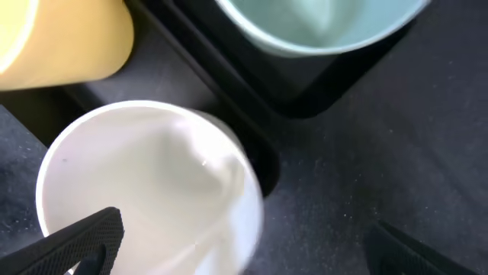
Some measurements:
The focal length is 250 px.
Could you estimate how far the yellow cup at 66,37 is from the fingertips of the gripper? 94 millimetres
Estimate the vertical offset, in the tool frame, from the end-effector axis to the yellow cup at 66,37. 67 millimetres up
